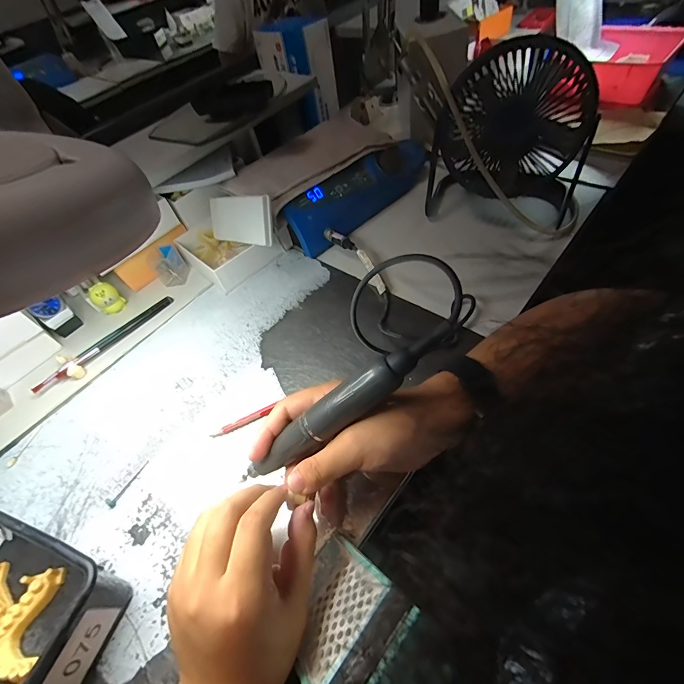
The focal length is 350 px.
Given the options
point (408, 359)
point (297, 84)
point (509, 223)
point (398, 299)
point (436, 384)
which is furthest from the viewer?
point (297, 84)

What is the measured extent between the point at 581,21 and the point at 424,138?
40.3 centimetres

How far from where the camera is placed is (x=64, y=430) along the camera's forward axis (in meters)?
0.40

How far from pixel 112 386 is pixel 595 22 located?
3.318 feet

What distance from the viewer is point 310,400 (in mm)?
277

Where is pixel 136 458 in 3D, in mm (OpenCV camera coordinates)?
(-211, 120, 362)

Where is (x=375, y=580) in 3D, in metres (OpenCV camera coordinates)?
(0.022, 0.157, 0.232)

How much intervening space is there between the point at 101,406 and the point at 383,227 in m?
0.44

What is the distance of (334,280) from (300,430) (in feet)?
0.85

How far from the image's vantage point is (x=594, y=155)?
55.0 centimetres

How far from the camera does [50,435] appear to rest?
39.9 centimetres

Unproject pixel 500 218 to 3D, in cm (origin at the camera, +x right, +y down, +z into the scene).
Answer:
(22.5, -17.5, 50.0)

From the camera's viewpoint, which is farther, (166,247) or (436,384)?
(166,247)

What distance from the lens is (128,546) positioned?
312 millimetres

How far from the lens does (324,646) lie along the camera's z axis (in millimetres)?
217

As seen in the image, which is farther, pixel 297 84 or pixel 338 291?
pixel 297 84

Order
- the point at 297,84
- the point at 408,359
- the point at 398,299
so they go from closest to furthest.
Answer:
the point at 408,359
the point at 398,299
the point at 297,84

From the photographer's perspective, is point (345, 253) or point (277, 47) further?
point (277, 47)

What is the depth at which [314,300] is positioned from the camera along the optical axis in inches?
17.93

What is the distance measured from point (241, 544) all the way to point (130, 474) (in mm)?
210

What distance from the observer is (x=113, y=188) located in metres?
0.19

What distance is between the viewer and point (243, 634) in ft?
0.62

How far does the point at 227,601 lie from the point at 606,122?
863 millimetres
